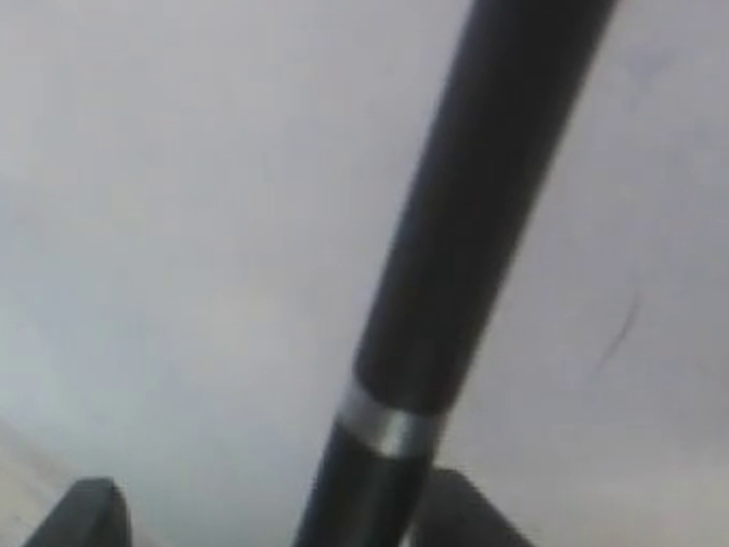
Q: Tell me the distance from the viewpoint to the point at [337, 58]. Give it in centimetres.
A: 11.9 cm.
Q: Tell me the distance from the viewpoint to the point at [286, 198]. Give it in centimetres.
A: 13.0 cm.
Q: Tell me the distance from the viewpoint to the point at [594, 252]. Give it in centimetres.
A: 11.3 cm.
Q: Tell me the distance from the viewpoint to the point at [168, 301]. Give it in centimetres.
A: 14.8 cm.
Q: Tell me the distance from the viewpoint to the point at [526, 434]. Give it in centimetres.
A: 12.6 cm.
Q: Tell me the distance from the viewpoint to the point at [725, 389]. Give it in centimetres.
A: 11.2 cm.
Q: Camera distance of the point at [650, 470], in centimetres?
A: 12.0 cm.
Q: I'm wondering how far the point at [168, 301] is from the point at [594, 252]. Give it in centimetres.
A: 6.2 cm.
